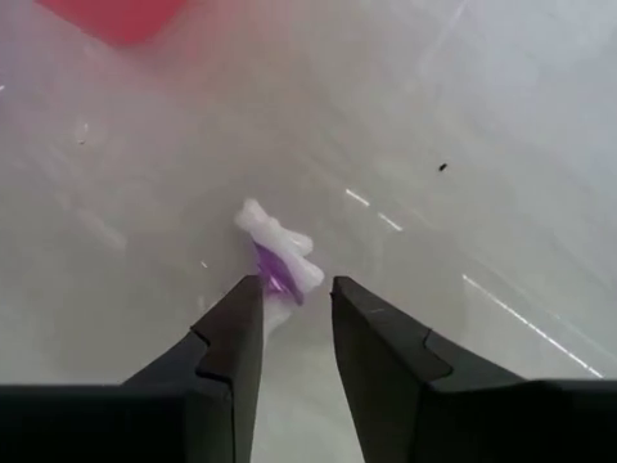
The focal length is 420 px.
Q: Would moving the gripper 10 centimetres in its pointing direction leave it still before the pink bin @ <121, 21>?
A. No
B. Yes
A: A. No
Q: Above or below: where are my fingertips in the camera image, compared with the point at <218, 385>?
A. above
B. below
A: A. above
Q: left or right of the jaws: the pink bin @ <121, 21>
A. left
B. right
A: A. left
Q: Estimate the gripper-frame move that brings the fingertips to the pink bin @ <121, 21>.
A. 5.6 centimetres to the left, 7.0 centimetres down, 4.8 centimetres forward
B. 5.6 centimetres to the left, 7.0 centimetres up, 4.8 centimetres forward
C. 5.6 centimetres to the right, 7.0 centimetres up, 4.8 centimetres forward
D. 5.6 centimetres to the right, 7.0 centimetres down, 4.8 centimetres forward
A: B. 5.6 centimetres to the left, 7.0 centimetres up, 4.8 centimetres forward
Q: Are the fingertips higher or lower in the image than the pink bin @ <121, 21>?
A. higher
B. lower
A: B. lower
